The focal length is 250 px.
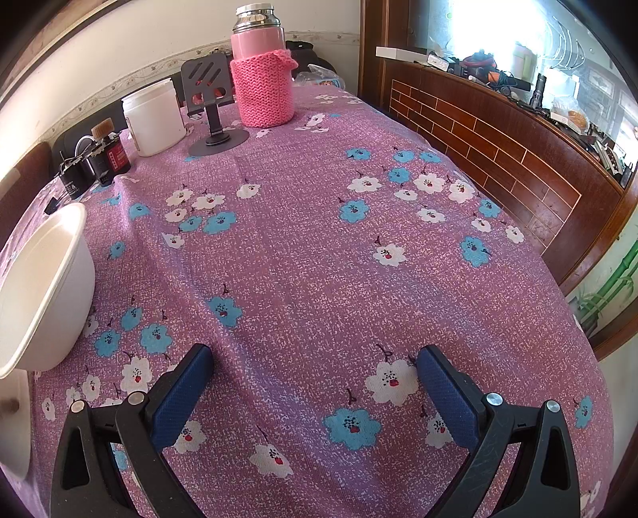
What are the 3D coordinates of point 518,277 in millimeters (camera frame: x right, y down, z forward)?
(141, 1, 126)

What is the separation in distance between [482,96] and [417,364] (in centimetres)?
82.8

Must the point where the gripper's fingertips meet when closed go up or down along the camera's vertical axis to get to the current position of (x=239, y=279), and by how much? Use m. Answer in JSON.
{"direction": "up", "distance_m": 0.034}

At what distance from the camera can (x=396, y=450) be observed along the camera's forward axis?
0.279ft

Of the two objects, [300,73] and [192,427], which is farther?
[300,73]

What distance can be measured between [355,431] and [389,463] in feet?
0.08

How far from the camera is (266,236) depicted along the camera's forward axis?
16.0 cm

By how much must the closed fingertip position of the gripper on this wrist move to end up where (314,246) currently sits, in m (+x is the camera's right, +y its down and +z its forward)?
(-0.001, -0.054, 0.025)

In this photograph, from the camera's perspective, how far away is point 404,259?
14.6cm

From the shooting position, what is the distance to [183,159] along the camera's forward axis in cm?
24.3

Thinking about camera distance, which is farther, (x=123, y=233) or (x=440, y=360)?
(x=123, y=233)

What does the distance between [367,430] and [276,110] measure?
0.34 m

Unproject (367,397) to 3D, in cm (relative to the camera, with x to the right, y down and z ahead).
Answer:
(2.4, 5.7, 10.2)

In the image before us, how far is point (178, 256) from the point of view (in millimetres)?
151

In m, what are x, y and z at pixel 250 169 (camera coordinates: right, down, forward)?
(-0.062, -0.100, 0.212)

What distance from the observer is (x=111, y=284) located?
5.42 inches

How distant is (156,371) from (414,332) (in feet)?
0.46

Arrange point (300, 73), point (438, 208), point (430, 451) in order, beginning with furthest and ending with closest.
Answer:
point (300, 73), point (438, 208), point (430, 451)

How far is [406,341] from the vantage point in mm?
116

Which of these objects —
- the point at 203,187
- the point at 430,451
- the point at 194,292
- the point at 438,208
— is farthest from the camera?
the point at 203,187

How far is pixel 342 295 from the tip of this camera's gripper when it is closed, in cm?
2.9

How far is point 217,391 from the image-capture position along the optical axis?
0.10 meters

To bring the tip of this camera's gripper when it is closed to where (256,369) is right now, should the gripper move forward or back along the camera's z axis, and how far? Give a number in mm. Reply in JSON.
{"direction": "back", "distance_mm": 21}

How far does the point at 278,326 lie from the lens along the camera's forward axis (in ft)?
0.40

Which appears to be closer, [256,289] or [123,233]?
[256,289]

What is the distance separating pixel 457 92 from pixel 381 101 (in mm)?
619
